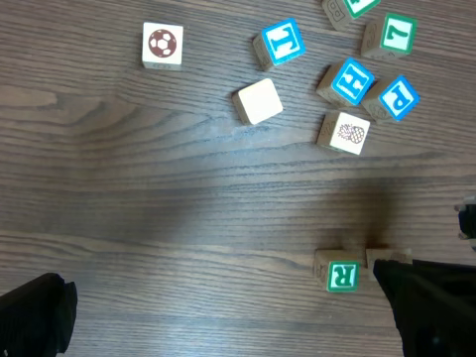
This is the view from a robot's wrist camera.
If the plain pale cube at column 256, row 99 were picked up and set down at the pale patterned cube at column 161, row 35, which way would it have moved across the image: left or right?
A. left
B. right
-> A
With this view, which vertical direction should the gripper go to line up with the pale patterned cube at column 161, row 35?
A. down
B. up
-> B
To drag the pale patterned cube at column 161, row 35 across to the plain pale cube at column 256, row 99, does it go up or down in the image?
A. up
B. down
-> B
